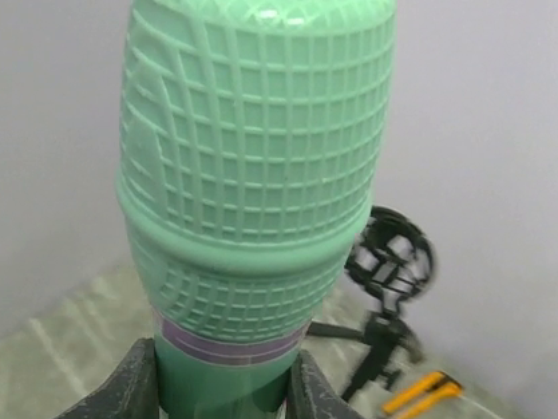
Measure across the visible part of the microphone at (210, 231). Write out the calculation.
Physical size: about 3.6 cm
Opposite edges: (126, 225), (352, 242)
Size in the image = sqrt((352 - 126)^2 + (242 - 225)^2) = 227 px
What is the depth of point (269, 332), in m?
0.106
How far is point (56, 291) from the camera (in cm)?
60.9
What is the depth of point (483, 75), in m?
0.596
